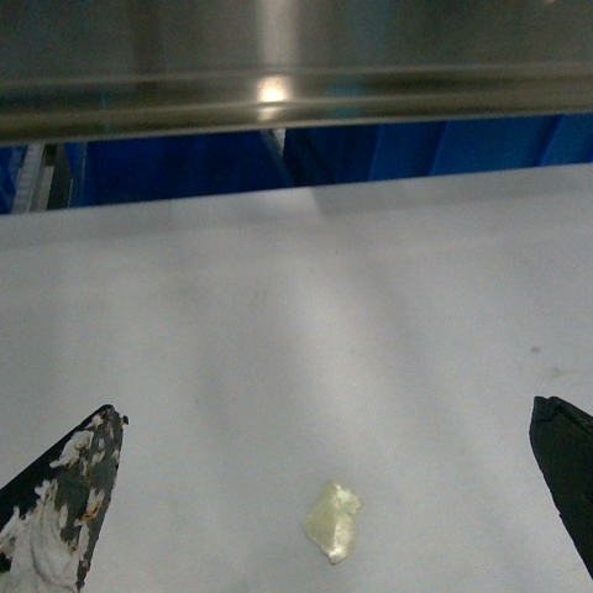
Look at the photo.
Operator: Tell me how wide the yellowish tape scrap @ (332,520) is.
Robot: 24 millimetres
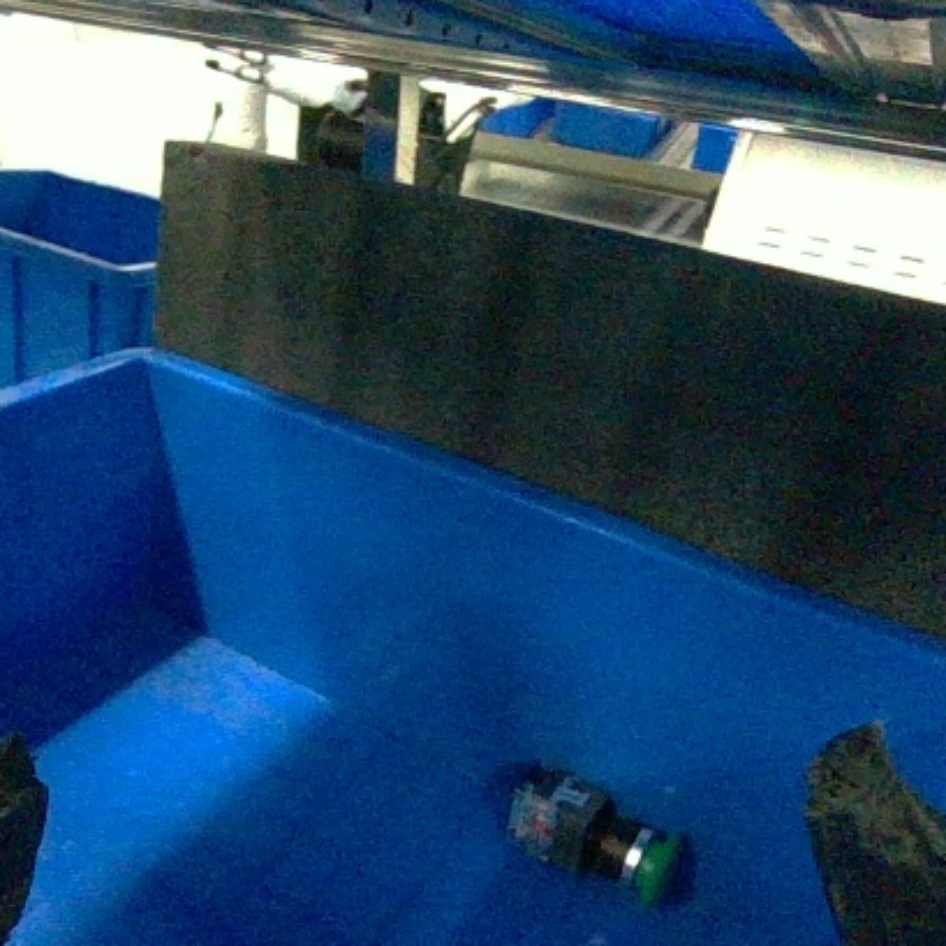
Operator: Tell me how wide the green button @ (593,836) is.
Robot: 37 millimetres
